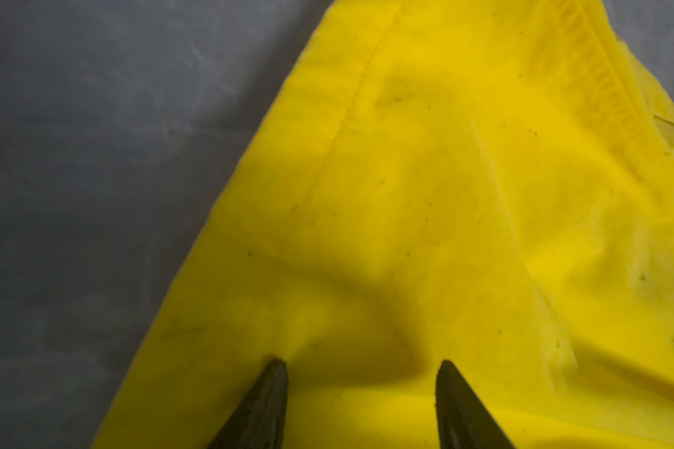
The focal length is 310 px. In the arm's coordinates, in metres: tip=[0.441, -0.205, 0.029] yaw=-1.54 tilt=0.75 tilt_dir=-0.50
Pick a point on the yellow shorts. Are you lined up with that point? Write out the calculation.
Yellow shorts: at (465, 192)
Where the gripper would land if lowered vertically: (348, 371)
Gap right in the image ≈ 0.042 m
Gap up in the image ≈ 0.057 m
Image right, in the arm's axes = (cos(yaw), sin(yaw)) = (cos(-1.54), sin(-1.54)) = (0.031, -1.000)
Image up, in the arm's axes = (-sin(yaw), cos(yaw)) = (1.000, 0.031)
Move = gap right * image right + gap up * image up = 0.042 * (0.031, -1.000) + 0.057 * (1.000, 0.031) = (0.058, -0.040) m
Target = tip + move = (0.441, -0.205) + (0.058, -0.040) = (0.499, -0.245) m
Distance to move = sqrt(0.058^2 + (-0.040)^2) = 0.070 m
Lined up (within 0.02 m)? 0.070 >= 0.02, so no
